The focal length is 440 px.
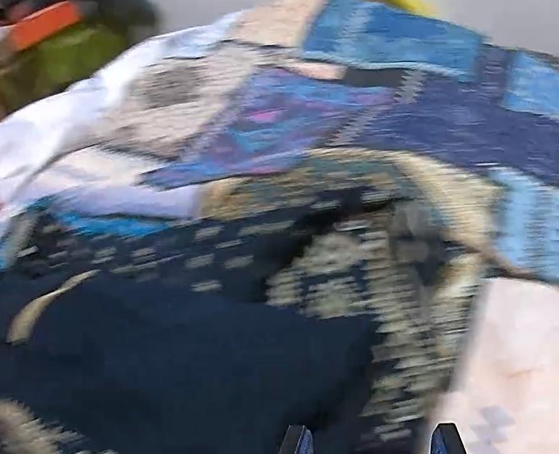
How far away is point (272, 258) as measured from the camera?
0.933 feet

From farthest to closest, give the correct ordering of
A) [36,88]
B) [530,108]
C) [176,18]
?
[176,18] > [36,88] > [530,108]

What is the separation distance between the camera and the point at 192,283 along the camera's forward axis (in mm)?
292

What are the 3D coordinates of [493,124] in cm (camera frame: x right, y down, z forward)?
(21.1, -11.4, 40.3)

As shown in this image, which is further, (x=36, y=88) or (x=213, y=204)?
(x=36, y=88)

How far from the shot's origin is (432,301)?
23.8 cm

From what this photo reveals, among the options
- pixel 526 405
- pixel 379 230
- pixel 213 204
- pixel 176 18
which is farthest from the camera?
pixel 176 18

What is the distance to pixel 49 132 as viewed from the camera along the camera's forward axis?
0.641 metres

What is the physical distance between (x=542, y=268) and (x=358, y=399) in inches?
5.77

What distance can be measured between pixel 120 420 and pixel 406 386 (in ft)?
0.526

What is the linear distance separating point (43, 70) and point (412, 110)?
1434 mm

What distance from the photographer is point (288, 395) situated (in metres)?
0.203

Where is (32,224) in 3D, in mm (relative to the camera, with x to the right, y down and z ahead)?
(-276, -17, 434)

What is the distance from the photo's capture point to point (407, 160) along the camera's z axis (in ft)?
1.089

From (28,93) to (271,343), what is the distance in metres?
1.668

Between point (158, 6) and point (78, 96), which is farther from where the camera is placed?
point (158, 6)

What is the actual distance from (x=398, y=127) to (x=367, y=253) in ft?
0.594

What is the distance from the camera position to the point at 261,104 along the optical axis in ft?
1.873

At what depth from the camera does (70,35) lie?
1.385 m

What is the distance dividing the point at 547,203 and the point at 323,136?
21.0cm

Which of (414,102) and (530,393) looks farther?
(414,102)

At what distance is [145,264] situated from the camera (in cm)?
32.8

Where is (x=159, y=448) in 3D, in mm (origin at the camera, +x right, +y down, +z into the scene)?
(-68, 111, 203)
